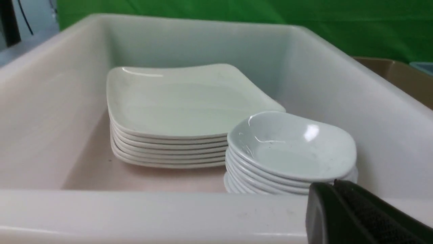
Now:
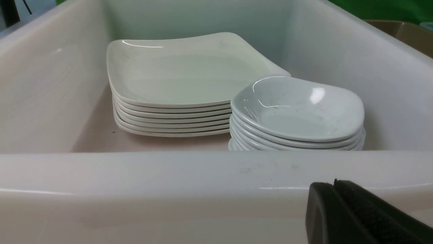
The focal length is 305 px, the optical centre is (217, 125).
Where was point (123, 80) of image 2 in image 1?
[122, 108]
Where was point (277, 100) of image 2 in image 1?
[272, 135]
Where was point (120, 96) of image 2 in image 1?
[118, 125]
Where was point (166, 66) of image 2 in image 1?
[165, 95]
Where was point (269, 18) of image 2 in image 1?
[265, 52]
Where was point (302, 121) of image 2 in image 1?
[296, 157]
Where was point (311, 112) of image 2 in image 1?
[305, 148]
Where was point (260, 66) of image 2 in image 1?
[256, 99]
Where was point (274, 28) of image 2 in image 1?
[271, 62]
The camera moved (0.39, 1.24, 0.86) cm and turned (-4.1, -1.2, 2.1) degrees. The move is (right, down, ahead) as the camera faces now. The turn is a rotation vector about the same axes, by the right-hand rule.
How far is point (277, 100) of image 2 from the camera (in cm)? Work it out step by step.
Same point in image 1: (272, 135)
Lens distortion: small
With the camera's turn undone = (272, 135) rotated by (4.1, 1.2, -2.1) degrees = (279, 111)
Disparity in y = 111 − 100 = 11 px
Pixels from centre = 111 − 125 = -14 px
Depth = (focal length × move down − pixels from centre × move ahead) / disparity = (305 × 1.24 − (-14) × 0.86) / 11 = (378.2 − (-12.04)) / 11 = 390.24 / 11 = 35.5 cm
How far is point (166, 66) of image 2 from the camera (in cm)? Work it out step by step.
Same point in image 1: (165, 95)
Lens distortion: small
With the camera's turn undone = (165, 95) rotated by (4.1, 1.2, -2.1) degrees = (170, 75)
Disparity in y = 75 − 66 = 9 px, too small to triangulate
Estimated depth ≈ 49.2 cm
